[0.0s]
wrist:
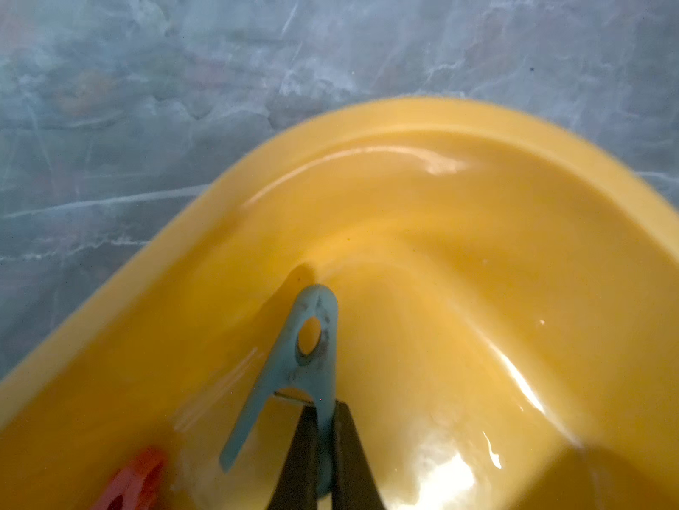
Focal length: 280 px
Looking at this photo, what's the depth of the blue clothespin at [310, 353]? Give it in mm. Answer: 104 mm
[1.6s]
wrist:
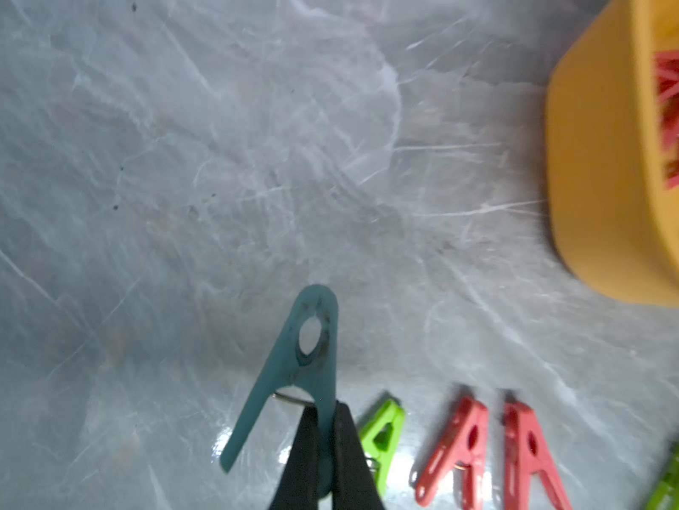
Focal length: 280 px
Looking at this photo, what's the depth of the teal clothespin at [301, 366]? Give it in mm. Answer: 103 mm
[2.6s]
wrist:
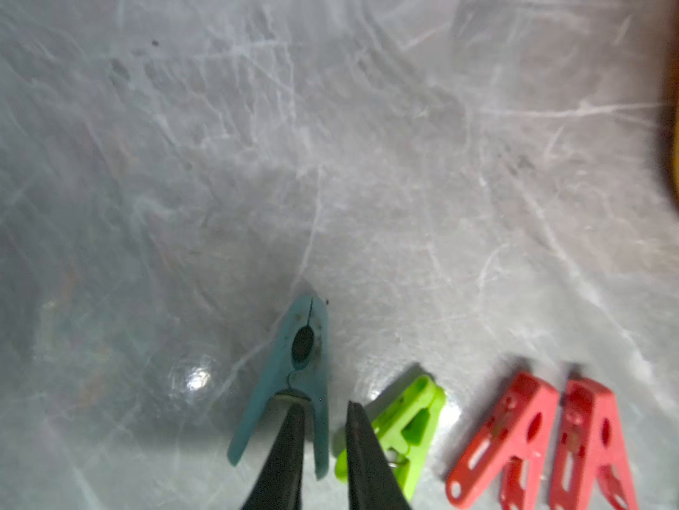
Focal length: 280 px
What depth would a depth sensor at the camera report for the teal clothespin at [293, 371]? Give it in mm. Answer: 101 mm
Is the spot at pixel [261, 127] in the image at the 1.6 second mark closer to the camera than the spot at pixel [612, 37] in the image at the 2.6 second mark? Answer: no
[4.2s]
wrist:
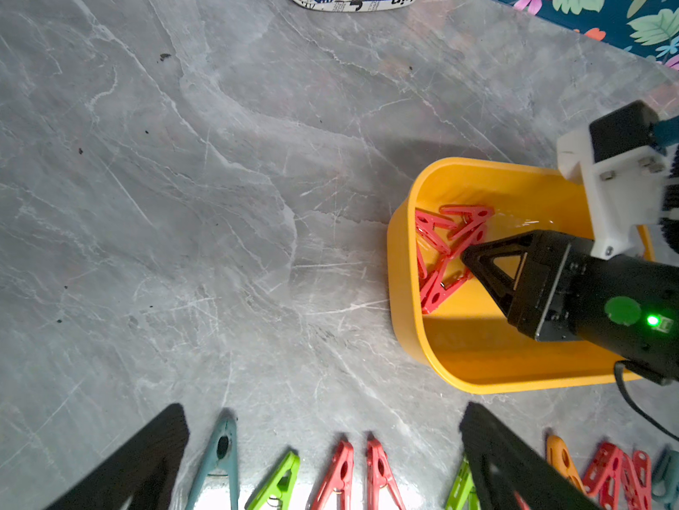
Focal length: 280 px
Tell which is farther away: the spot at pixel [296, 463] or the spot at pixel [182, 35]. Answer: the spot at pixel [182, 35]
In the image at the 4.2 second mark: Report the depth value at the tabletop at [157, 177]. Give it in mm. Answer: 227 mm
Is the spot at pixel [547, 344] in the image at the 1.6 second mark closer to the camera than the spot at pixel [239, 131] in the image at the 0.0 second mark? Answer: no
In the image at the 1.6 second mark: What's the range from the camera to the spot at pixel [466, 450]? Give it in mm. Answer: 143 mm
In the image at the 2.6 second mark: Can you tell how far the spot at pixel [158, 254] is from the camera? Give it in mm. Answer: 98 mm
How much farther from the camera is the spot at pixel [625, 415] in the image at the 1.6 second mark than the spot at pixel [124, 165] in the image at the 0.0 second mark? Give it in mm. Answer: 40 mm
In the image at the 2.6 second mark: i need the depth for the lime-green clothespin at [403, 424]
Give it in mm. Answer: 104 mm
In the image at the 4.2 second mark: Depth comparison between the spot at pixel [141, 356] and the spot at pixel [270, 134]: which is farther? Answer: the spot at pixel [270, 134]
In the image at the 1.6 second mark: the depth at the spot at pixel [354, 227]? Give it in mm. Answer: 165 mm
